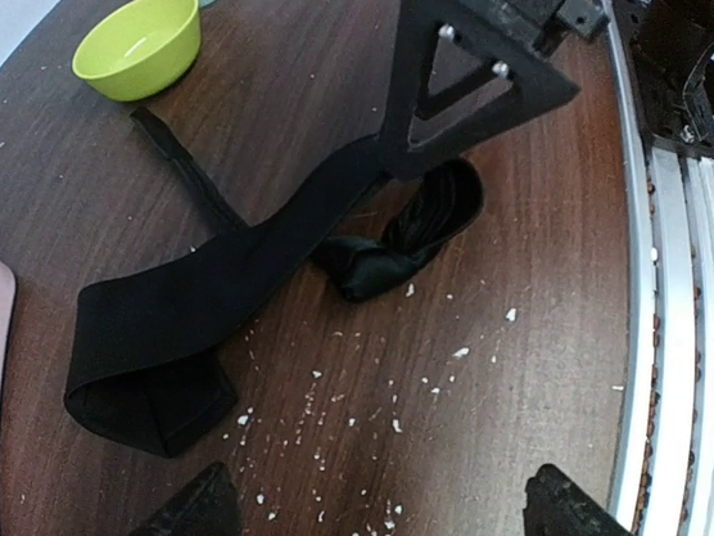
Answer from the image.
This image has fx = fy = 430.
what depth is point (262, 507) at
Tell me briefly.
I'd say 18.3 cm.
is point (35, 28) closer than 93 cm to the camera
yep
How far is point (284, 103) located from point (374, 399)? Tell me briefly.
About 20.6 cm apart.
